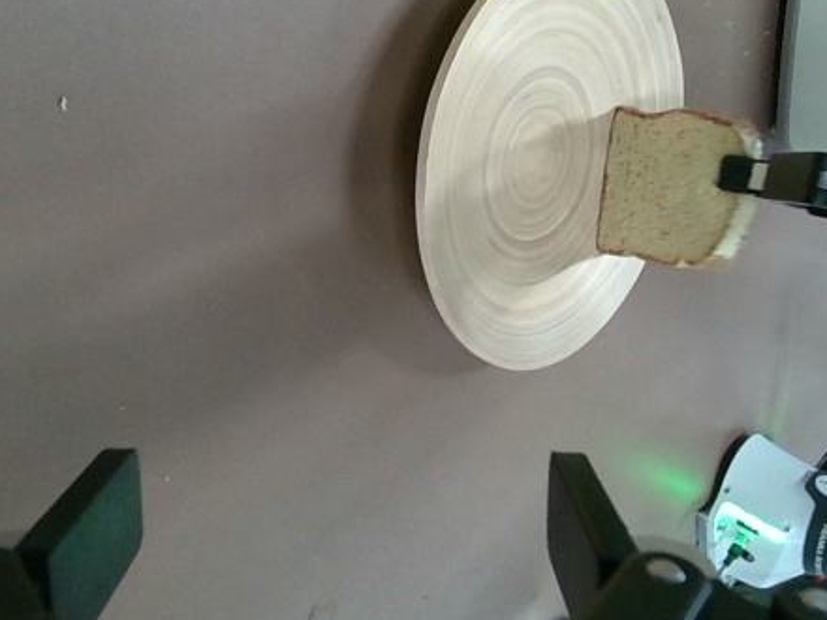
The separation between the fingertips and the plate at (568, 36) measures 16.4 in.
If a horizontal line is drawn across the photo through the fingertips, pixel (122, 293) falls above it.
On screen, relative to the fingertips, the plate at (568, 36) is higher.
